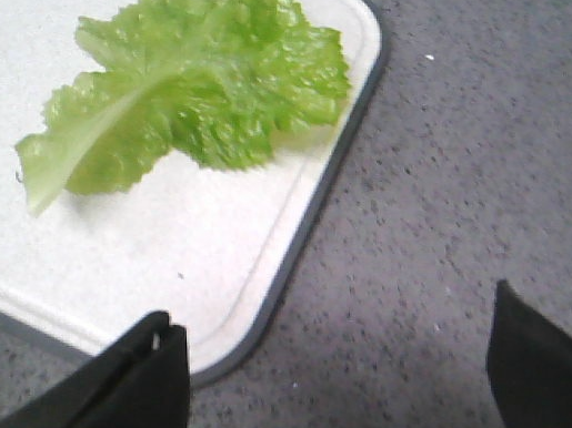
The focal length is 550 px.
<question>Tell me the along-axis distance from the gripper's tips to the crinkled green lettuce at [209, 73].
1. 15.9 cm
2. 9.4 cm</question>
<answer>1</answer>
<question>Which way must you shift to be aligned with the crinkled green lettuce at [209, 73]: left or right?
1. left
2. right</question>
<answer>1</answer>
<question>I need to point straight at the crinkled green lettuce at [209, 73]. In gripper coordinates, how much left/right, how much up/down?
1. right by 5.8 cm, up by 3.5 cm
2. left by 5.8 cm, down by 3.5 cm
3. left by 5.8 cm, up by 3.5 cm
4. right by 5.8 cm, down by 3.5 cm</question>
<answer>3</answer>
